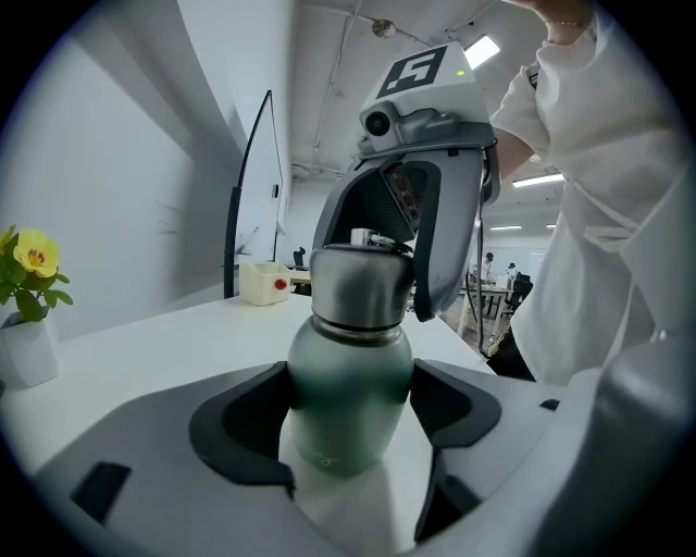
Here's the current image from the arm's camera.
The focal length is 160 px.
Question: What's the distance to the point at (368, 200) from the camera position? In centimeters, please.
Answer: 12.4 cm

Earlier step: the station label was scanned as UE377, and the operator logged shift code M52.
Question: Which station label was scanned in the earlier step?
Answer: UE377

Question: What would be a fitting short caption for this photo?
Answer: Two grippers handling a bottle on a table

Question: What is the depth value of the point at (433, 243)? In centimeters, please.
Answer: 6.1 cm

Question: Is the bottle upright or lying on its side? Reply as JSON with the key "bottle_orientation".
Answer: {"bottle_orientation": "upright"}

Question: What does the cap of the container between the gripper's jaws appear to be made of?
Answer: It appears to be made of brushed metal.

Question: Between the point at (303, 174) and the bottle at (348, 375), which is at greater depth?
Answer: the point at (303, 174)

